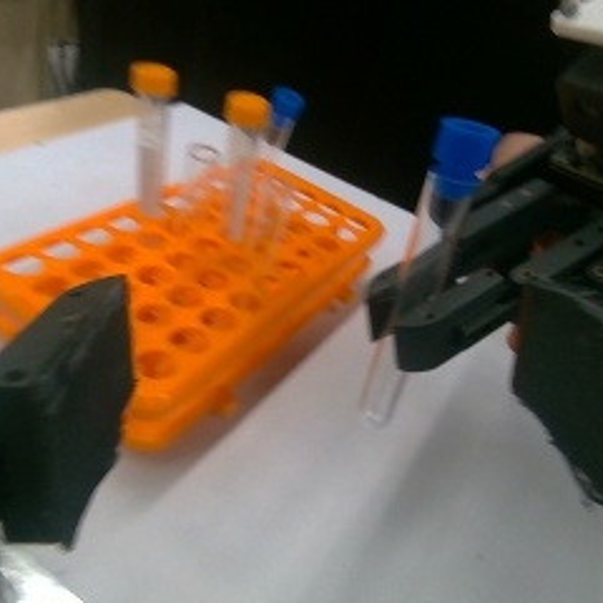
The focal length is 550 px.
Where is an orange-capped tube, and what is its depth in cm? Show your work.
Location: (152, 76)
Endpoints: (153, 64), (153, 217)
Size in the image = 217 − 64 = 153 px
Actual size ≈ 8.5 cm
Depth = focal length × actual size ÷ size in the image = 550 × 8.5 ÷ 153 = 30.6 cm
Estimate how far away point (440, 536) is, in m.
0.26
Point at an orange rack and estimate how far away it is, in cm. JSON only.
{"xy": [227, 295], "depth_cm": 28.6}
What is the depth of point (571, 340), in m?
0.09
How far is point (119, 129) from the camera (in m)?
0.52
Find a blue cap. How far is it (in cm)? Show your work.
Location: (466, 139)
Endpoints: (452, 200), (471, 122)
Size in the image = √((471 − 452)² + (200 − 122)²) = 80 px
Actual size ≈ 2.2 cm
Depth = focal length × actual size ÷ size in the image = 550 × 2.2 ÷ 80 = 15.1 cm
